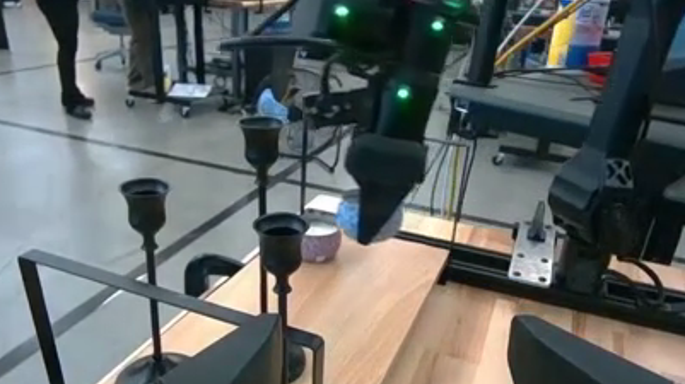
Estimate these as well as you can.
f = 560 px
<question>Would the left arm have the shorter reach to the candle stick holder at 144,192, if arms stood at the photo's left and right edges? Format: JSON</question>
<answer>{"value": "yes"}</answer>
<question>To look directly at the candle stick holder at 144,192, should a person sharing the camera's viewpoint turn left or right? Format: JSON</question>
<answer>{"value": "left"}</answer>
